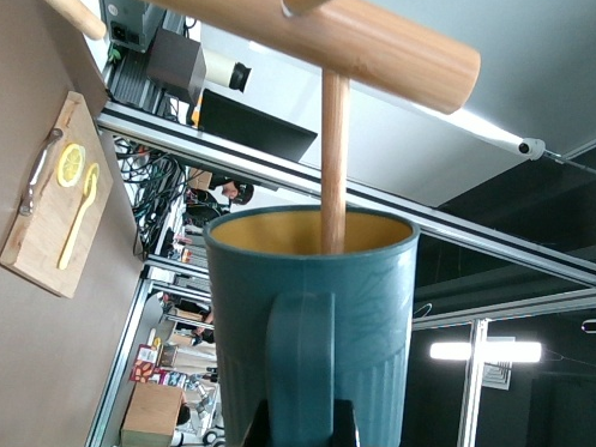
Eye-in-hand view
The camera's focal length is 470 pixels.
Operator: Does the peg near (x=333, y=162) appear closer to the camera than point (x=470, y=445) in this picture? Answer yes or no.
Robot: Yes.
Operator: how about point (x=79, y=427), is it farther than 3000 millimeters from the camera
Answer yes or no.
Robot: No.
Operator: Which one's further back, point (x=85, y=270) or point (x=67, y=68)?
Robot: I think point (x=85, y=270).
